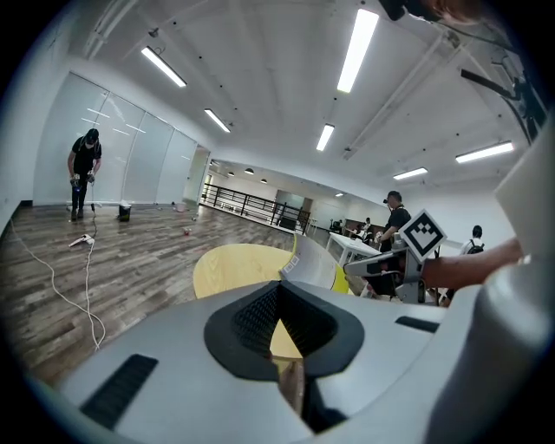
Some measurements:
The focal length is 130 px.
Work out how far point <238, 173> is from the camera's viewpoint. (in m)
6.02 meters
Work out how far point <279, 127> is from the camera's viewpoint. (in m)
3.97 meters
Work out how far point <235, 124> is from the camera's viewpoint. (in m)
4.18 meters
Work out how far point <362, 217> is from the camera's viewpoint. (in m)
5.31 meters
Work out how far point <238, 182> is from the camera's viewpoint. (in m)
6.07 meters
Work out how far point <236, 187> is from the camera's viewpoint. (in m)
6.12 meters
